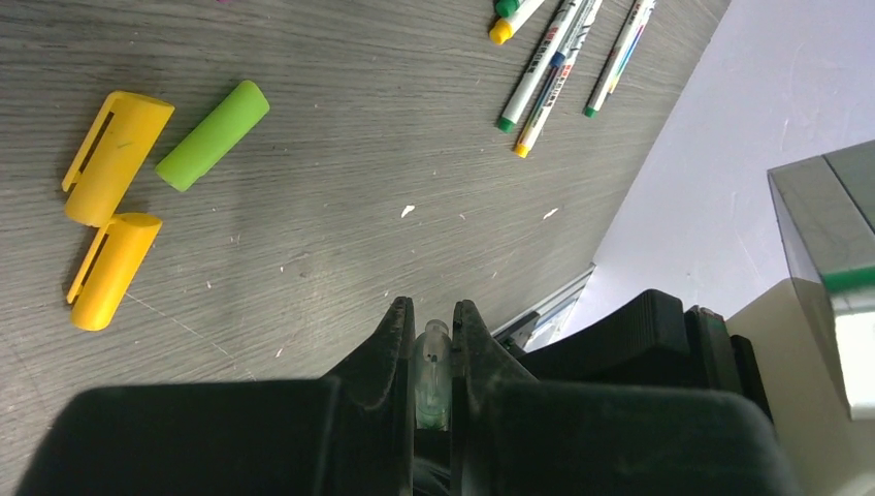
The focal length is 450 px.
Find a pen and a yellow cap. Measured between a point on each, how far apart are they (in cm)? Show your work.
Pen: pixel (542, 59), depth ~ 27.1 cm
Yellow cap: pixel (126, 237), depth ~ 13.8 cm
Gap across the image ~ 19.6 cm
Depth gap = 27.1 - 13.8 = 13.3 cm
Distance = sqrt(gap across the image**2 + depth gap**2) = sqrt(19.6**2 + 13.3**2) = 23.7 cm
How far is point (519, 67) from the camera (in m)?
0.272
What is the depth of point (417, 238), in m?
0.287
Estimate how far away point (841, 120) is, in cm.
52.5
